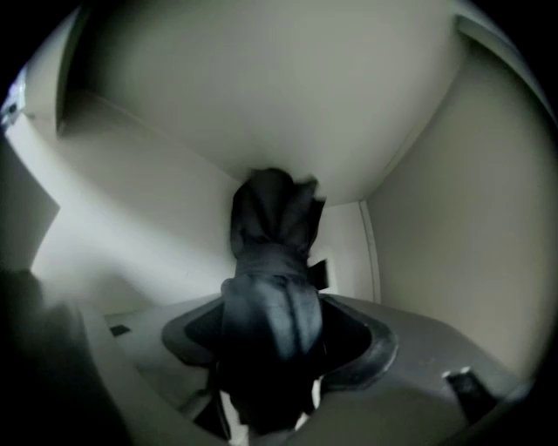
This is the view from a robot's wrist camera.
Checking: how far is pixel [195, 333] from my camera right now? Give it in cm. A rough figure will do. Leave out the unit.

5

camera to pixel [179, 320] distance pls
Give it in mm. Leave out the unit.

51

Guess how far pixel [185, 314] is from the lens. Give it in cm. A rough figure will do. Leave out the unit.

6

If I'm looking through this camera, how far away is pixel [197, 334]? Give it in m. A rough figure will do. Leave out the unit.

0.05

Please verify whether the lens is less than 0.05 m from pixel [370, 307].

no

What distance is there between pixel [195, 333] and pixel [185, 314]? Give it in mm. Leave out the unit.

13

